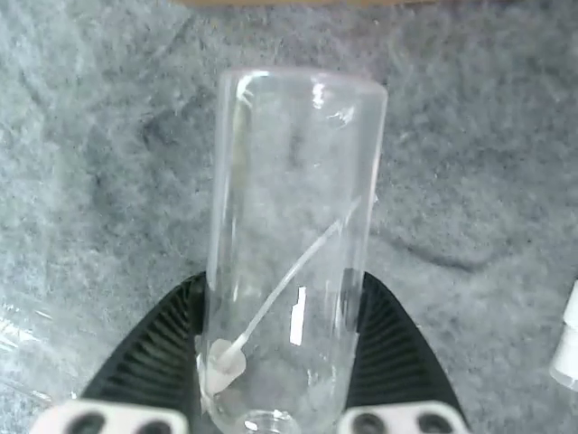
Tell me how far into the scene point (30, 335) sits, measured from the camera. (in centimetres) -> Roughly 23.6 cm
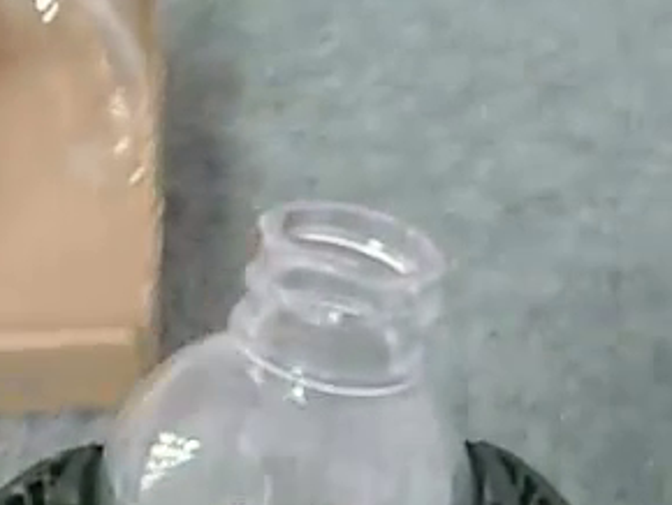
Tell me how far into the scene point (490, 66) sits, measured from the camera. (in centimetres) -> Roughly 43.2 cm
